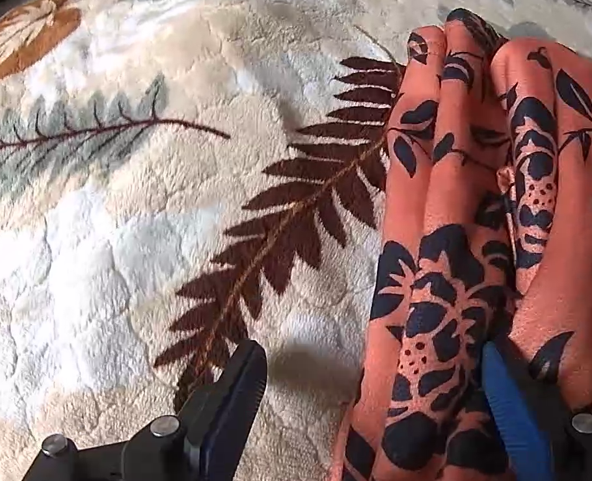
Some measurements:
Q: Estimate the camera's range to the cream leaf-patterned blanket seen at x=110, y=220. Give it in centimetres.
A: Approximately 15.1 centimetres
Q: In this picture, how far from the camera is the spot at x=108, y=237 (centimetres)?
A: Approximately 14.8 centimetres
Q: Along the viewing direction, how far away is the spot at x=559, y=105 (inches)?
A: Approximately 5.1 inches
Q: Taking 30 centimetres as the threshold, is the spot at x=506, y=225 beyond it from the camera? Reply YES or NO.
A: NO
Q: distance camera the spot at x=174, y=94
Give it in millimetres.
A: Approximately 178 millimetres
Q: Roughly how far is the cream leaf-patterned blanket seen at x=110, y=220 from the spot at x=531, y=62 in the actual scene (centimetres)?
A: Approximately 18.9 centimetres
